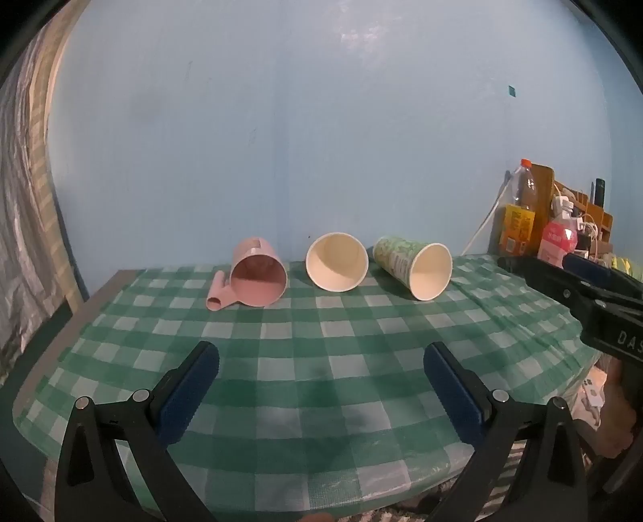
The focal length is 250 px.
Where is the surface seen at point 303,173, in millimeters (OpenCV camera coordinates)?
(-28, -166, 398)

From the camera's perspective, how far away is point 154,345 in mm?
224

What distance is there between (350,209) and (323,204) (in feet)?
0.167

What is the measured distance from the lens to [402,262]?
1.113 ft

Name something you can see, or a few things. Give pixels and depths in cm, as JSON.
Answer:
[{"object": "pale blue wall", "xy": [322, 121], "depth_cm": 36.5}, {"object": "green-and-white checked tablecloth", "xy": [322, 341], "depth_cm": 25.8}, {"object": "pink plastic handled mug", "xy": [257, 277], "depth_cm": 37.1}]

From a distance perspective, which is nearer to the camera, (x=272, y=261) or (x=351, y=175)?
(x=272, y=261)

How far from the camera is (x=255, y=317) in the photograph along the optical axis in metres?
0.293

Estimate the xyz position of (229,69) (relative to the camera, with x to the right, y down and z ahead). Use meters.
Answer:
(-0.153, -0.341, 0.294)

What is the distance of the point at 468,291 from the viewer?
1.195ft

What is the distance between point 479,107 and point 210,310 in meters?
0.673

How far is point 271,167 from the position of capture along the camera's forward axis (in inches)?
15.10

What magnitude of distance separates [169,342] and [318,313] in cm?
18.7

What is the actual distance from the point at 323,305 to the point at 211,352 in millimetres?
240

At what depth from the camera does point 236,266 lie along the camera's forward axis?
29.7cm

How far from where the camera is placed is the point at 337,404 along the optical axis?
0.183m

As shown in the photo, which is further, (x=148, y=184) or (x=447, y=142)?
(x=447, y=142)

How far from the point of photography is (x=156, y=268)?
1.338 feet

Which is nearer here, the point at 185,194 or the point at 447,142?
the point at 185,194
